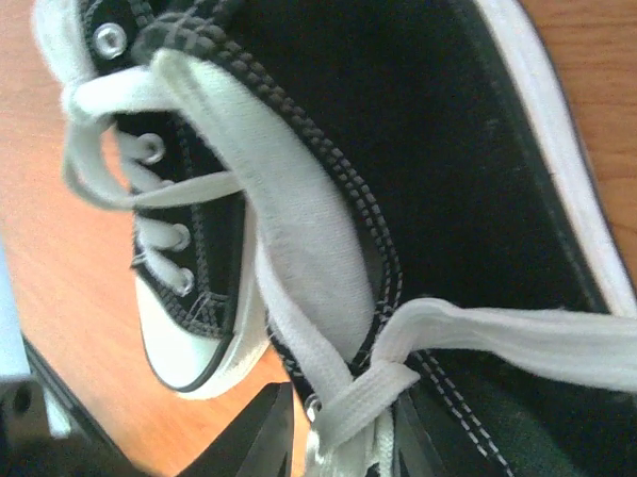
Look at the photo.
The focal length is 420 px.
Pushing the white sole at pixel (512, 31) in a straight line until it touches the metal eyelet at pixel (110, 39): which way does the white sole travel in the camera's view, right or left? -> left
If the camera swivels sideways, in which direction, left or right, is the metal eyelet lost before it is ever centred? -> right
If the shoe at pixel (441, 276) gets towed away from the middle of the image, which side goes last, left or right? -> left
If the items were numbered upward starting from the bottom of the picture, which of the shoe or the white sole gets the smaller number? -> the shoe
Relative to the white sole, does the metal eyelet belong to the foreground or the background of the shot? -> the background
Suppose you skip the metal eyelet except when it is farther from the camera than the white sole. Do you skip the metal eyelet? -> no
